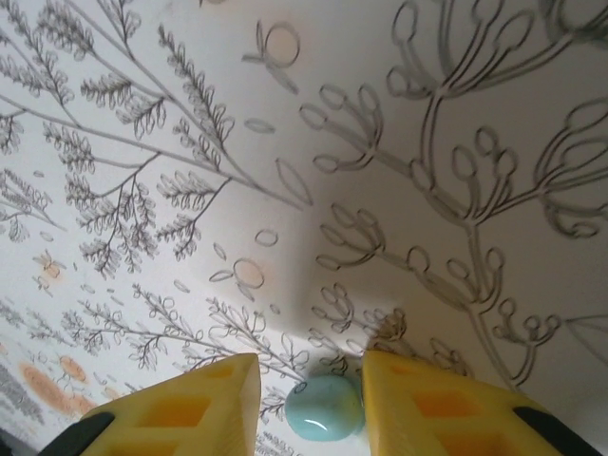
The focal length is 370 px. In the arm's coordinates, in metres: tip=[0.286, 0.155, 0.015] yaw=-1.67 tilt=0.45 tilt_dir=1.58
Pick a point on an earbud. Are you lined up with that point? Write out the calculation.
Earbud: at (324, 408)
Spot straight below the gripper: (321, 351)
Gap right in the image ≈ 0.005 m
Gap up in the image ≈ -0.010 m
Image right, in the arm's axes = (cos(yaw), sin(yaw)) = (cos(-1.67), sin(-1.67)) = (-0.099, -0.995)
Image up, in the arm's axes = (-sin(yaw), cos(yaw)) = (0.995, -0.099)
Move = gap right * image right + gap up * image up = 0.005 * (-0.099, -0.995) + (-0.010) * (0.995, -0.099) = (-0.010, -0.004) m
New position = tip + move = (0.286, 0.155) + (-0.010, -0.004) = (0.276, 0.151) m
Distance to move = sqrt((-0.010)^2 + (-0.004)^2) = 0.011 m
Lined up (within 0.02 m)? 0.011 < 0.02, so yes
